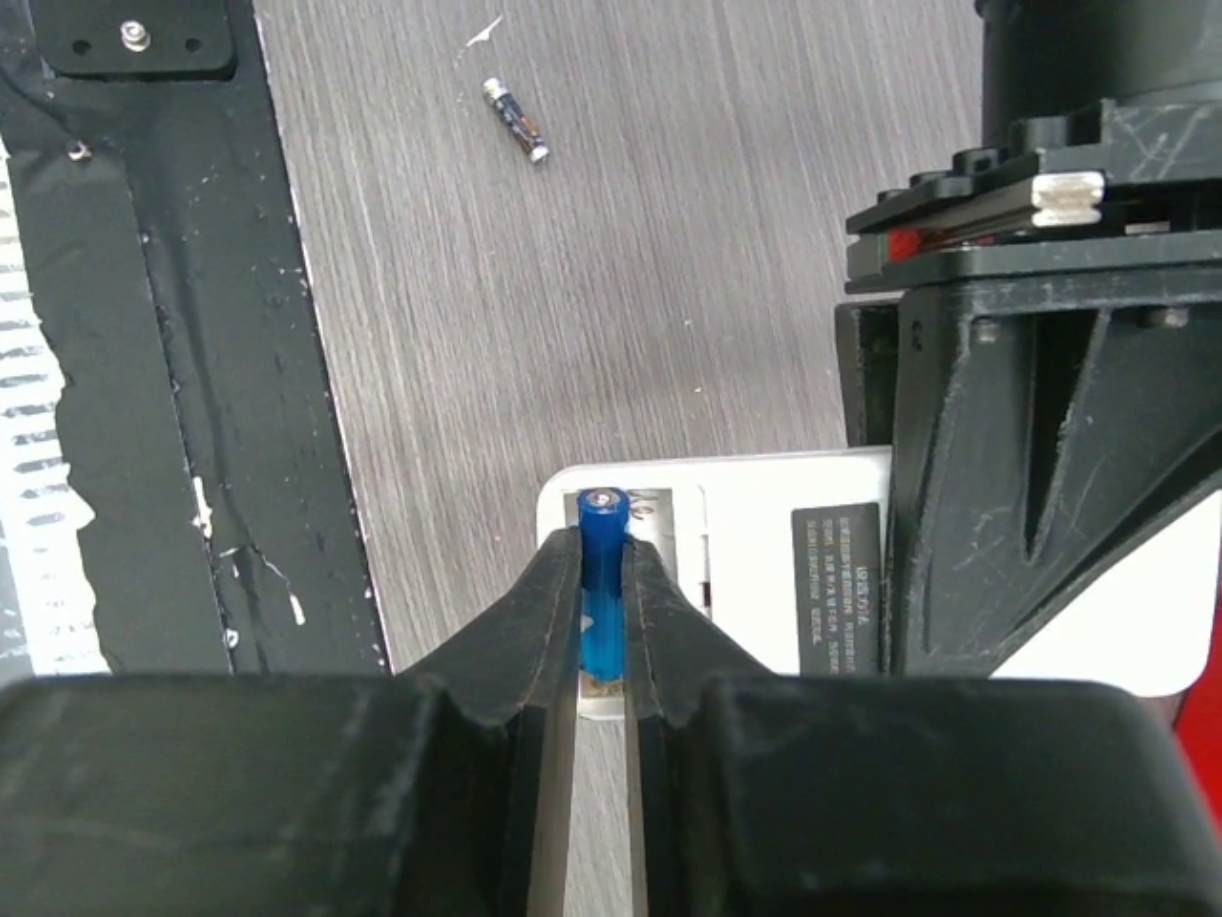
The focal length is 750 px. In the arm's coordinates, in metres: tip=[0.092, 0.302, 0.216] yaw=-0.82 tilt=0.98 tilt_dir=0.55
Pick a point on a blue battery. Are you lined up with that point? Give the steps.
Blue battery: at (604, 570)
Going straight down, the gripper lands at: (478, 527)
Offset right in the image ≈ -0.001 m
Offset up in the image ≈ -0.004 m
Image right, in the arm's axes = (cos(yaw), sin(yaw)) = (cos(-0.82), sin(-0.82)) = (0.682, -0.731)
Image up, in the arm's axes = (-sin(yaw), cos(yaw)) = (0.731, 0.682)
Move = offset right * image right + offset up * image up = -0.001 * (0.682, -0.731) + (-0.004) * (0.731, 0.682) = (-0.004, -0.002) m
Goal = tip + move = (0.092, 0.302) + (-0.004, -0.002) = (0.088, 0.300) m
Length of the move = sqrt((-0.004)^2 + (-0.002)^2) = 0.004 m
Lined up (within 0.02 m)? 0.004 < 0.02, so yes
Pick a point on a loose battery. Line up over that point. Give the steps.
Loose battery: at (516, 119)
Going straight down, the gripper lands at: (478, 527)
Offset right in the image ≈ 0.011 m
Offset up in the image ≈ 0.189 m
Image right, in the arm's axes = (cos(yaw), sin(yaw)) = (cos(-0.82), sin(-0.82)) = (0.682, -0.731)
Image up, in the arm's axes = (-sin(yaw), cos(yaw)) = (0.731, 0.682)
Move = offset right * image right + offset up * image up = 0.011 * (0.682, -0.731) + 0.189 * (0.731, 0.682) = (0.146, 0.121) m
Goal = tip + move = (0.092, 0.302) + (0.146, 0.121) = (0.238, 0.423) m
Length of the move = sqrt(0.146^2 + 0.121^2) = 0.190 m
Lined up already (within 0.02 m)? 0.190 >= 0.02, so no
